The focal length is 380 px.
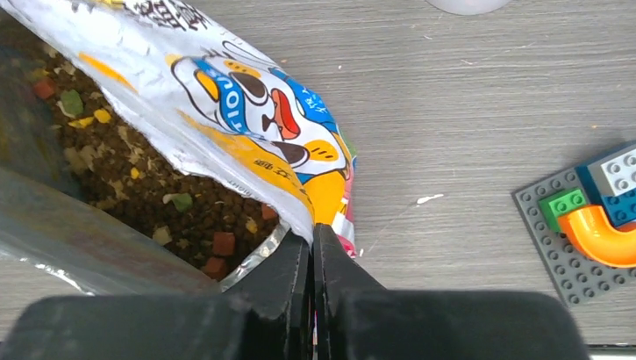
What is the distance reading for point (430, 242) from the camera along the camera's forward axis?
0.390 metres

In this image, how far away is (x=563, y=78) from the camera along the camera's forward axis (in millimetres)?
387

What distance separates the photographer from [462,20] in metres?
0.394

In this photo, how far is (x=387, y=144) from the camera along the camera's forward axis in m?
0.396

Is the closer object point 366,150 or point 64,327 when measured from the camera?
point 64,327

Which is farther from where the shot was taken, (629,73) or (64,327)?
(629,73)

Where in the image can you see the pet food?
(165, 205)

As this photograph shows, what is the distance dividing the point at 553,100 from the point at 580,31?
0.076 meters

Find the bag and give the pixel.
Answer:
(244, 110)

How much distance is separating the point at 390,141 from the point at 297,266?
315mm

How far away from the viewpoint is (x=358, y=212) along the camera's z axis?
0.395m

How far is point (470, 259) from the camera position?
387mm

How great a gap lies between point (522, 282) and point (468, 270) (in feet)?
0.185

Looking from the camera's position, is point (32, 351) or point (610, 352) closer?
point (32, 351)

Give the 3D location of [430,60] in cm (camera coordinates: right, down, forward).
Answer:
(11.7, -12.4, 39.5)

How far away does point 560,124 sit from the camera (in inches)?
15.17

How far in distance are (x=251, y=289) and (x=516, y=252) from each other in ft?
1.233

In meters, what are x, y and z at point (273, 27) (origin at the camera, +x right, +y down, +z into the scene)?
(-0.048, -0.162, 0.406)

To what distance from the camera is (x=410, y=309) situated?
0.033 m

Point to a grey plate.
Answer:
[567, 251]
